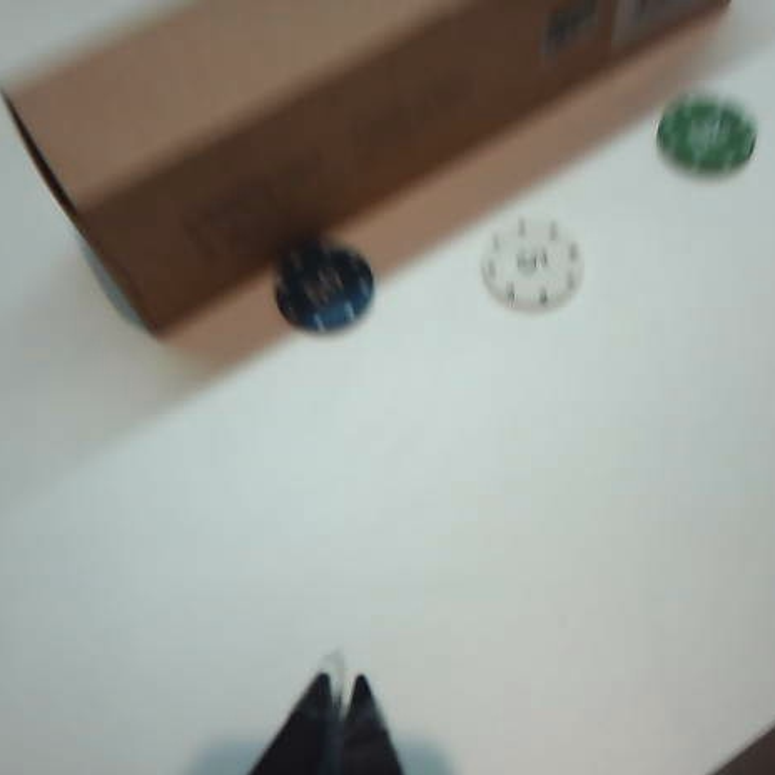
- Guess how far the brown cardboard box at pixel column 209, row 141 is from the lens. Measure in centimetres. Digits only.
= 23.7
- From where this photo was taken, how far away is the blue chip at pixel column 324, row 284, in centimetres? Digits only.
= 29.0
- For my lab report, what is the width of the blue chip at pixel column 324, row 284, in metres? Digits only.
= 0.037
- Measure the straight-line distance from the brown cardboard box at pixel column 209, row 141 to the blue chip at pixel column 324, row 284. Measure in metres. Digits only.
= 0.071
